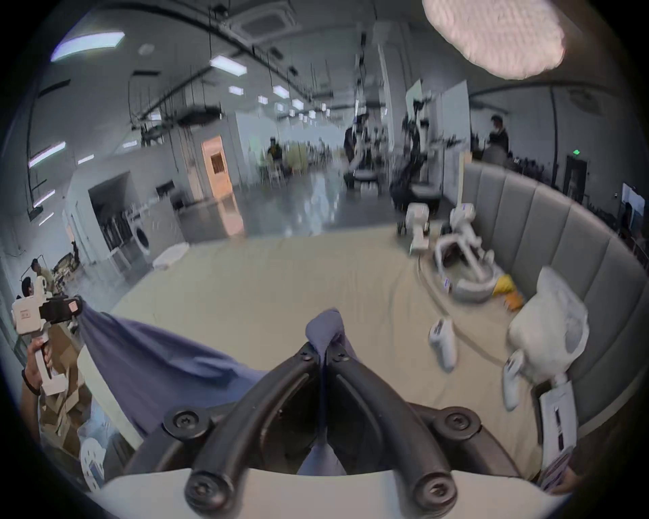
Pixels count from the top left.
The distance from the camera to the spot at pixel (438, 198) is 7.2 feet.
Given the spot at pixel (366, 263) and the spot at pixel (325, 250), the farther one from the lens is the spot at pixel (325, 250).
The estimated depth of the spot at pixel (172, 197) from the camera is 17.7 feet.
